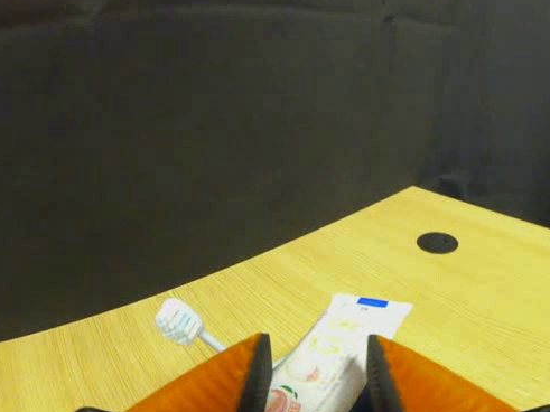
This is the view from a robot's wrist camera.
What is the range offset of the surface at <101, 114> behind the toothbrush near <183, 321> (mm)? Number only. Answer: 106
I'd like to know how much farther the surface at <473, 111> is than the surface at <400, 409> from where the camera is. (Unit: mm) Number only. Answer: 505
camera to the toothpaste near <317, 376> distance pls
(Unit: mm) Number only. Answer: 144
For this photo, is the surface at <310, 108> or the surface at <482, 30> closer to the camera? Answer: surface at <310, 108>
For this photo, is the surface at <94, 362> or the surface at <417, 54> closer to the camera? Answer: surface at <94, 362>
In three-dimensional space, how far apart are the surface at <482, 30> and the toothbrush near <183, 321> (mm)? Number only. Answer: 676
